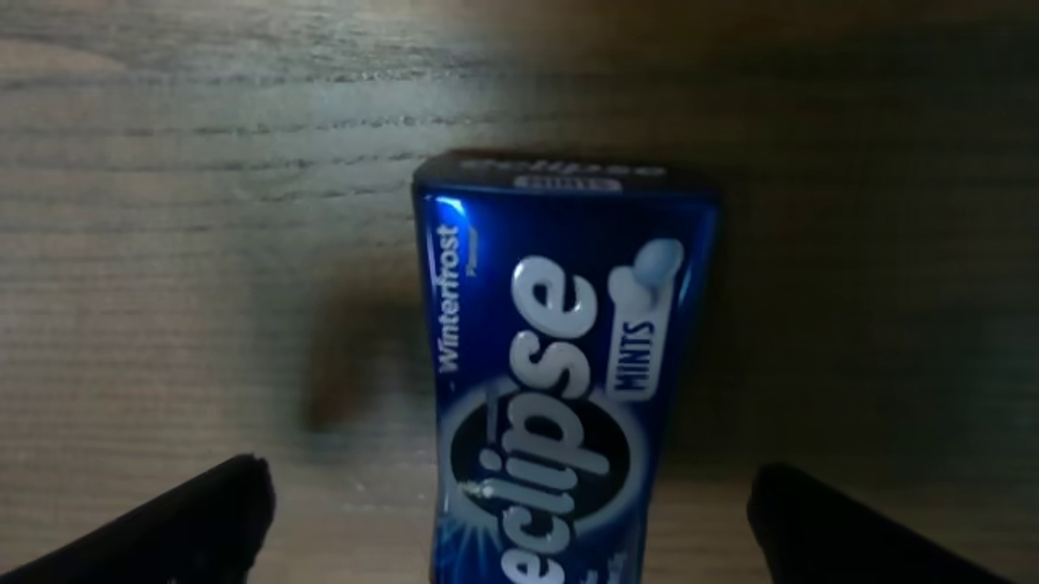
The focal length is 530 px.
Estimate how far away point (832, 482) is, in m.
0.103
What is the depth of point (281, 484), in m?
0.109
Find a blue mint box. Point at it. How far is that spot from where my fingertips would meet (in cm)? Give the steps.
Where the fingertips would meet: pixel (518, 460), depth: about 9.9 cm
Blue mint box: pixel (559, 373), depth: about 7.1 cm
Ahead = object depth - fingertip depth = 7.1 - 9.9 = -2.8 cm
Right of the fingertips: about 0.5 cm
Down from the fingertips: about -2.0 cm
Distance = sqrt(ahead^2 + right^2 + down^2) = sqrt((-2.8)^2 + 0.5^2 + (-2.0)^2) = 3.5 cm
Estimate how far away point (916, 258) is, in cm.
8.7
